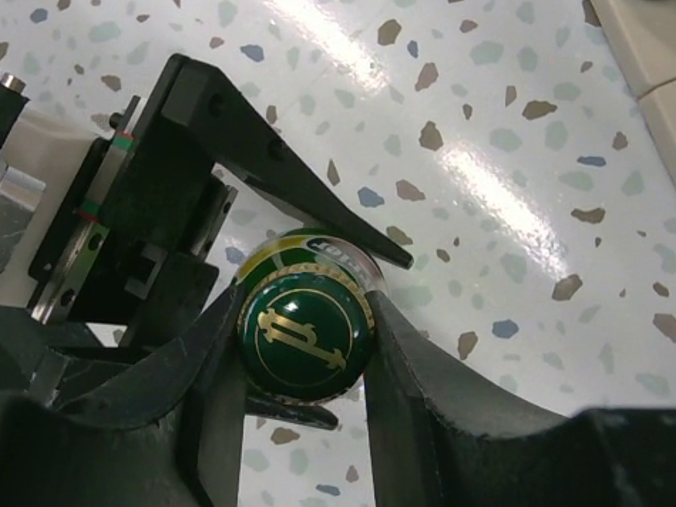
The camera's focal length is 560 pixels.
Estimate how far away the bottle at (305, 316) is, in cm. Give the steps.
True span ≈ 2.7 cm
Edge pixels: (239, 316), (372, 316)
Span in pixels = 372 - 239 = 133 px
Depth = focal length * true span / span in pixels = 560 * 2.7 / 133 = 11.4 cm
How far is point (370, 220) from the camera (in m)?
0.379
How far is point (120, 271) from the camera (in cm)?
21.0
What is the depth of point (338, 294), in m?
0.114
